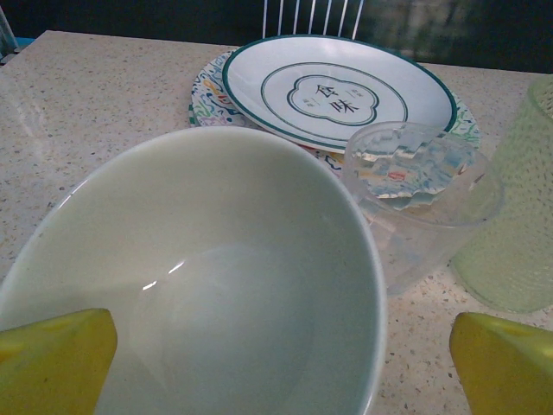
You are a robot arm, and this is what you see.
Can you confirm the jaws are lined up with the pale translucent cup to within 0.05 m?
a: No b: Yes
a
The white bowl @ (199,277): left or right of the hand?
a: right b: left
b
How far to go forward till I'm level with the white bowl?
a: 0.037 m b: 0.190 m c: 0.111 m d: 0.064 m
a
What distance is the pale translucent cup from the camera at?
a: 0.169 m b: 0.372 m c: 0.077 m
a
